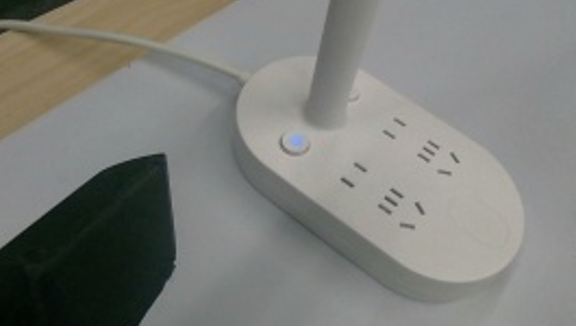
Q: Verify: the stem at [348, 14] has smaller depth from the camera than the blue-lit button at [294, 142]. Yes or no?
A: Yes
